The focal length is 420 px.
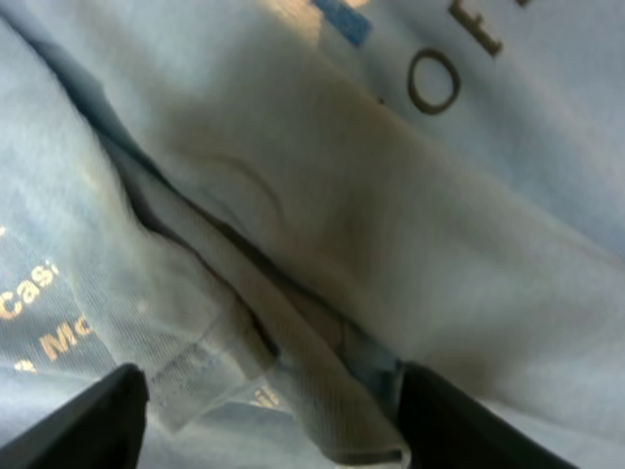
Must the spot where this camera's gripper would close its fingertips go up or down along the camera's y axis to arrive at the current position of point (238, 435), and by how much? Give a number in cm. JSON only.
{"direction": "down", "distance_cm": 2.8}

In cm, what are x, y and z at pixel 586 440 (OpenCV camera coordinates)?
(7.6, 5.8, 12.5)

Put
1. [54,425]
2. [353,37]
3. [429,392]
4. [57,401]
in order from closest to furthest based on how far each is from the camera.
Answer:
[54,425] < [429,392] < [353,37] < [57,401]

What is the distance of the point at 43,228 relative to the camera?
0.114 meters

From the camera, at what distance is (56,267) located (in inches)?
4.64

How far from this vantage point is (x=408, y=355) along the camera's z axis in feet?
0.387

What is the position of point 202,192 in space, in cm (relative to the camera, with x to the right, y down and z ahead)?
(-2.9, -1.1, 10.9)

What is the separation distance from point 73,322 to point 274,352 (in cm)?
6.2

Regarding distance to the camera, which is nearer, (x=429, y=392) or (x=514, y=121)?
(x=429, y=392)

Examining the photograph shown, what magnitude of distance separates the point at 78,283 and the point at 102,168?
3.5cm

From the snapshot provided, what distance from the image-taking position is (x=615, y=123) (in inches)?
4.11

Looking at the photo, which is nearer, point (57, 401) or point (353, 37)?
point (353, 37)

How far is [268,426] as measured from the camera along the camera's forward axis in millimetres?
127

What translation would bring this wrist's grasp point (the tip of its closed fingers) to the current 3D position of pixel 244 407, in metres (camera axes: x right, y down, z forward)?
(-0.011, 0.017, 0.030)

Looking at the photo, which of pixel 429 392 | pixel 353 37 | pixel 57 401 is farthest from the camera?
pixel 57 401

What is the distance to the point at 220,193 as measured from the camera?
109mm

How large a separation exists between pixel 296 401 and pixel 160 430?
0.159 ft

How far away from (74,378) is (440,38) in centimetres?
13.8

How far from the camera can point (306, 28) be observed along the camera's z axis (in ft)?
0.336

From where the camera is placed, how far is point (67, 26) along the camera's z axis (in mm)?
102

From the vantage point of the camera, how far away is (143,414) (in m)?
0.093

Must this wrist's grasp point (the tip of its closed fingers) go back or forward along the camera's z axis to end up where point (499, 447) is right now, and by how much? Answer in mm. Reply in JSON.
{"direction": "back", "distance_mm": 33}

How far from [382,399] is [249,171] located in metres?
0.071

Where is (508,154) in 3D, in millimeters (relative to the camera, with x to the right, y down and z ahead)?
(47, -20, 108)

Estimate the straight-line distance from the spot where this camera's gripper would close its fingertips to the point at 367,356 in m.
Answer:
0.034

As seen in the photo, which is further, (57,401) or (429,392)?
(57,401)

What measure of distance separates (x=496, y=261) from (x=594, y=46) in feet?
0.174
